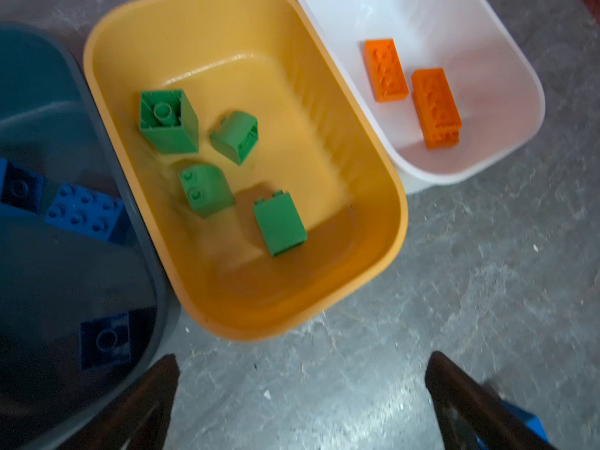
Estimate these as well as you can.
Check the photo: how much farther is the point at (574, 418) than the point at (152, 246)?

7.6 cm

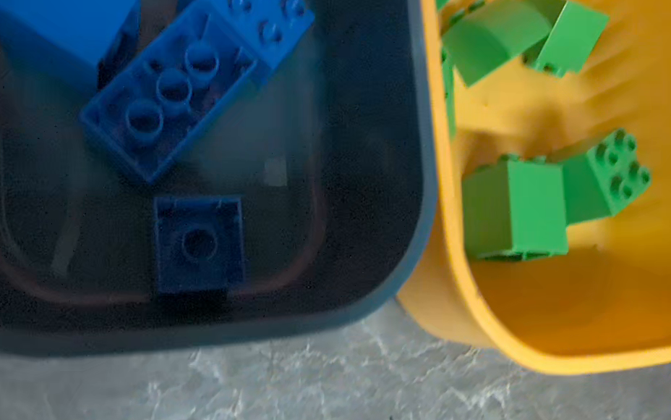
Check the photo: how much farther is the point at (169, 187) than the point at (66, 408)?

2.9 cm

